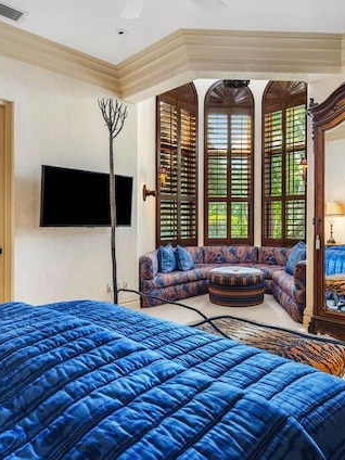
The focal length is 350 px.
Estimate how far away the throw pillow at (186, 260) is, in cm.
540.2
